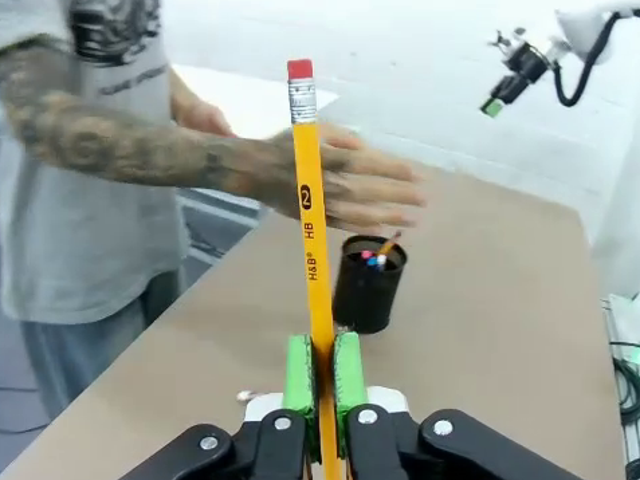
what is distance between the spot at pixel <156, 417> and the spot at pixel <580, 427>
Give it in centimeters.
Answer:
47.8 cm
What's the camera-distance offset of the spot at pixel <163, 212> beyond the spot at pixel <580, 427>? Give it in centimeters.
Answer:
24.9 cm
Depth to the spot at pixel <548, 156>, please. Give it in centimeters.
Answer:
187.6 cm
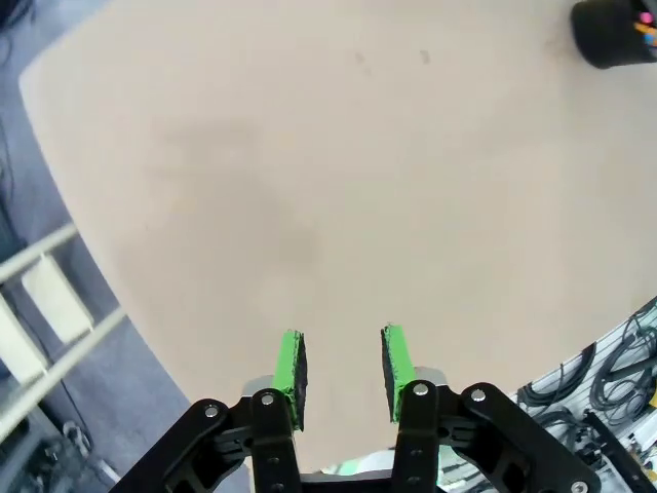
what is distance between the spot at pixel <226, 291> and the spot at pixel <315, 385>
Give it in centimeters.
Answer:
14.3 cm
Depth to the spot at pixel <608, 146>, please. Give it in centimeters.
Answer:
32.3 cm
